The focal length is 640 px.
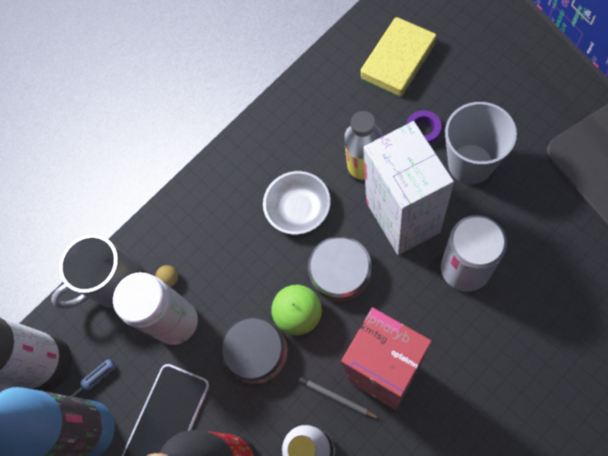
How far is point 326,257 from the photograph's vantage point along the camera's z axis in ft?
2.816

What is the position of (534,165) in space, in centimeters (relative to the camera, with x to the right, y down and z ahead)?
(32.7, -8.9, 90.6)

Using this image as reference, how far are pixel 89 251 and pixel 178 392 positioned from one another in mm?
229

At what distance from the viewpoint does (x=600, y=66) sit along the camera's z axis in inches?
32.29

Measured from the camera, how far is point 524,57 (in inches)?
37.99

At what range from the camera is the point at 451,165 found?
884 millimetres

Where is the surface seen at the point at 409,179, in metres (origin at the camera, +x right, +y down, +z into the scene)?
(0.120, -0.055, 0.727)

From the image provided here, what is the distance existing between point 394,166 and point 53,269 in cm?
117.8

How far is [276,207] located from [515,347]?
376 millimetres

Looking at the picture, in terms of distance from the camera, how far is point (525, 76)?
0.954 meters

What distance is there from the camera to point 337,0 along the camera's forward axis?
1.809 meters

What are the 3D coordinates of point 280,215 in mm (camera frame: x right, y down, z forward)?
(-33, -18, 918)

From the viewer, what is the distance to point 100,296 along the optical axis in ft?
2.767

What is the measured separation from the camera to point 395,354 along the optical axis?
639 millimetres

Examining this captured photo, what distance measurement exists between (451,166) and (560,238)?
17.6 cm

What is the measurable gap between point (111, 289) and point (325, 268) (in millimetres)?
284

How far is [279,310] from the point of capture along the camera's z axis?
2.692 ft
